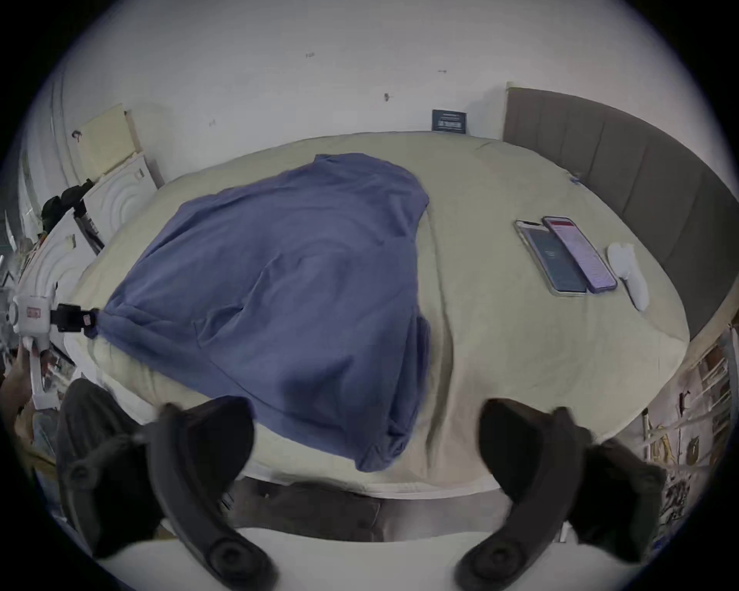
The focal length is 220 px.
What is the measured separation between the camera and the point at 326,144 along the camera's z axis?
710 mm

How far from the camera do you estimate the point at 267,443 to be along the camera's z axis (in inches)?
5.52

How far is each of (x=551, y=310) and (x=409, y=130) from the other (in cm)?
109.9

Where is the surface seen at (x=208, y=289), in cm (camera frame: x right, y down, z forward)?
(-21.1, -0.8, 23.7)

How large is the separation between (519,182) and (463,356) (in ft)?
1.475

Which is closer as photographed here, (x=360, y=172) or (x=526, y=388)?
(x=526, y=388)

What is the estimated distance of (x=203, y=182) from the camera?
0.620 metres

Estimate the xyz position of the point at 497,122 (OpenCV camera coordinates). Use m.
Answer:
(0.662, -0.899, 0.763)

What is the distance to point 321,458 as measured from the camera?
5.28 inches

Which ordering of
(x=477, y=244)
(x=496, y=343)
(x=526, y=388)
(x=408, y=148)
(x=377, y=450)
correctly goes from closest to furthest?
(x=377, y=450)
(x=526, y=388)
(x=496, y=343)
(x=477, y=244)
(x=408, y=148)

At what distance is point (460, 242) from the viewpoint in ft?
0.855

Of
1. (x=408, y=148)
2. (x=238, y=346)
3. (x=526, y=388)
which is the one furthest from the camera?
(x=408, y=148)

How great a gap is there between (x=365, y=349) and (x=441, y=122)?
1173 mm

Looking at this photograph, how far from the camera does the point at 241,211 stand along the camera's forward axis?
34.2cm

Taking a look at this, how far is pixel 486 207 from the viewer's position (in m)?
0.312

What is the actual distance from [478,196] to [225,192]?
1.798 ft

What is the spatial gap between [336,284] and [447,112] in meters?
1.131

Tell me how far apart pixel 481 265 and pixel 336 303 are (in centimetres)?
17.2

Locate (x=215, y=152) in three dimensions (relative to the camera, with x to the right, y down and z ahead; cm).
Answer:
(-92.9, -86.6, 91.5)

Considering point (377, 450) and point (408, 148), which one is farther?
point (408, 148)

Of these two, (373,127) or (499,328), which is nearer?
(499,328)

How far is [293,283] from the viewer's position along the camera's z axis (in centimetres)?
24.1

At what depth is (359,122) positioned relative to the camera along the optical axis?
2.839 ft
